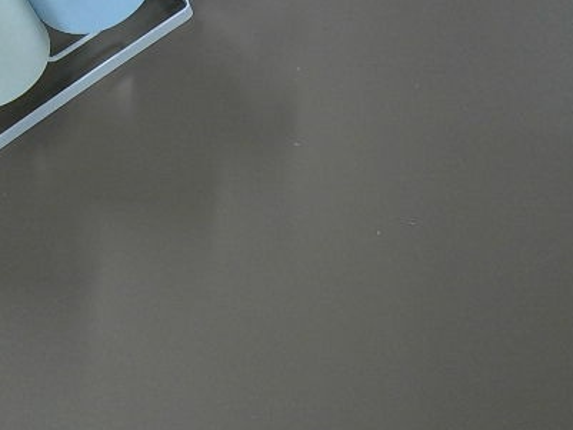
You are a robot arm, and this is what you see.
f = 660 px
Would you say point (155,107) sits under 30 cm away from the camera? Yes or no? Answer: no
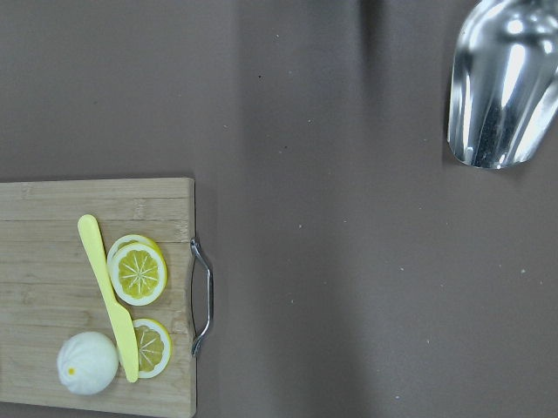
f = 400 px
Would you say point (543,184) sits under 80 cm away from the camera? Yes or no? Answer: yes
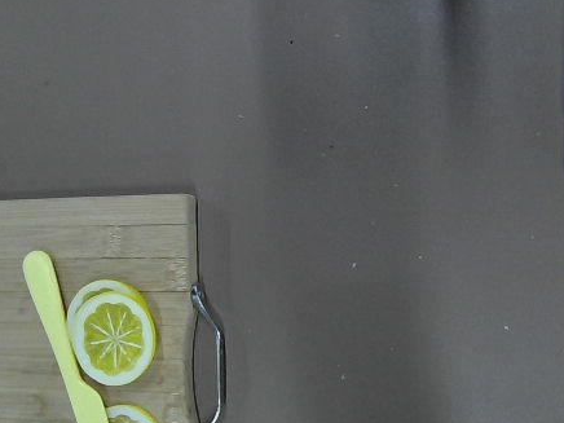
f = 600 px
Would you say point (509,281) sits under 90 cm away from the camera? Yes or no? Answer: yes
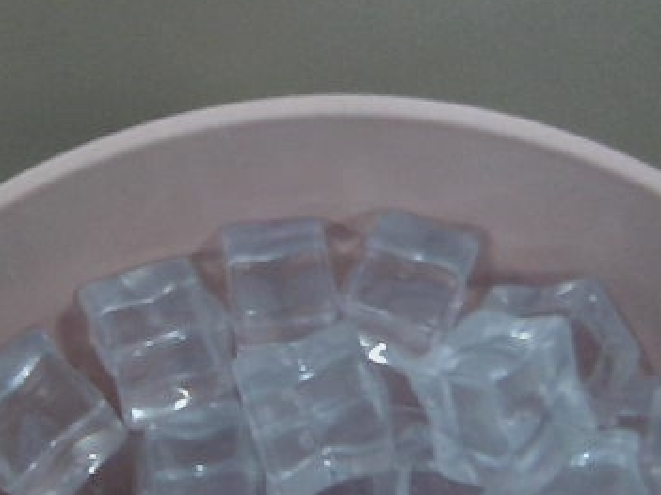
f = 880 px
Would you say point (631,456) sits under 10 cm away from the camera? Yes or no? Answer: no
